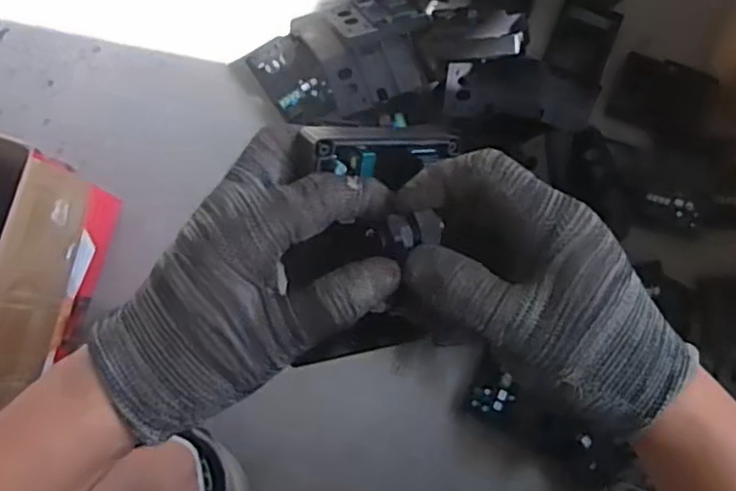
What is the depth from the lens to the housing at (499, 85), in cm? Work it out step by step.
Opposite edges: (443, 87), (543, 89)
Actual size across the line of sight ≈ 13.4 cm
Apparent size = sqrt((543 - 443)^2 + (89 - 87)^2) = 100 px
Focal length ≈ 640 px
Distance = focal length * actual size / apparent size = 640 * 13.4 / 100 = 85.8 cm
